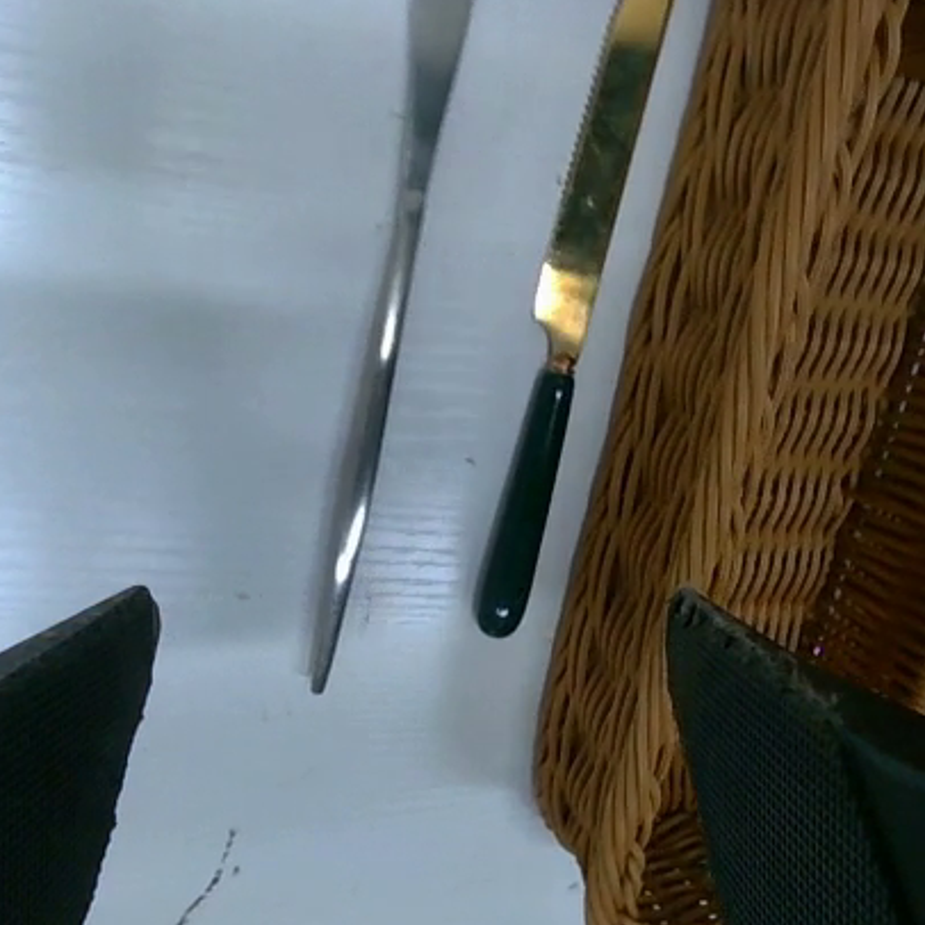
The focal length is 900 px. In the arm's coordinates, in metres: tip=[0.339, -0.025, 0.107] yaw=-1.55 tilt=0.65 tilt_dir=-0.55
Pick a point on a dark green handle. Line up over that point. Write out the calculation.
Dark green handle: pixel (504, 586)
Spot straight below the gripper: (282, 453)
Gap right in the picture ≈ 0.062 m
Gap up in the picture ≈ -0.046 m
Picture right, in the arm's axes = (cos(yaw), sin(yaw)) = (cos(-1.55), sin(-1.55)) = (0.021, -1.000)
Picture up, in the arm's axes = (-sin(yaw), cos(yaw)) = (1.000, 0.021)
Move = gap right × picture right + gap up × picture up = 0.062 × (0.021, -1.000) + (-0.046) × (1.000, 0.021) = (-0.045, -0.063) m
Target = tip + move = (0.339, -0.025) + (-0.045, -0.063) = (0.294, -0.088) m
Distance to move = √((-0.045)² + (-0.063)²) = 0.077 m
Already lined up (within 0.02 m)? 0.077 ≥ 0.02, so no
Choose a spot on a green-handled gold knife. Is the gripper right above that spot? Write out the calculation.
Green-handled gold knife: pixel (641, 12)
Spot straight below the gripper: (282, 453)
Gap right in the picture ≈ 0.095 m
Gap up in the picture ≈ 0.107 m
Picture right, in the arm's axes = (cos(yaw), sin(yaw)) = (cos(-1.55), sin(-1.55)) = (0.021, -1.000)
Picture up, in the arm's axes = (-sin(yaw), cos(yaw)) = (1.000, 0.021)
Move = gap right × picture right + gap up × picture up = 0.095 × (0.021, -1.000) + 0.107 × (1.000, 0.021) = (0.109, -0.093) m
Target = tip + move = (0.339, -0.025) + (0.109, -0.093) = (0.448, -0.118) m
Distance to move = √(0.109² + (-0.093)²) = 0.143 m
Lined up (within 0.02 m)? 0.143 ≥ 0.02, so no
